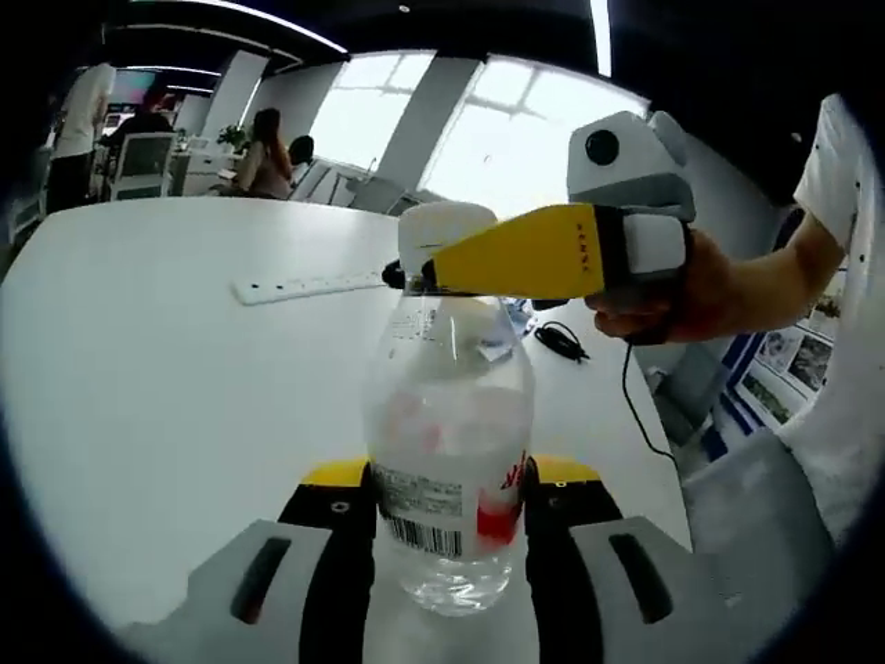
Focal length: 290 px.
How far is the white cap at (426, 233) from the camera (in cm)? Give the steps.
Real size ≈ 2.7 cm
Endpoints: (399, 251), (472, 203)
Size in the image = √((472 − 399)² + (251 − 203)²) = 87 px
Depth = focal length × real size / size in the image = 290 × 2.7 / 87 = 9.0 cm
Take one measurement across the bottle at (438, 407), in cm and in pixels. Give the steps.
Real size ≈ 5.1 cm
Endpoints: (365, 402), (531, 415)
Size in the image = √((531 − 365)² + (415 − 402)²) = 167 px
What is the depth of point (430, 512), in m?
0.079
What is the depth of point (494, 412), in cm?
7.9
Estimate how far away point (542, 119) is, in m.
2.115
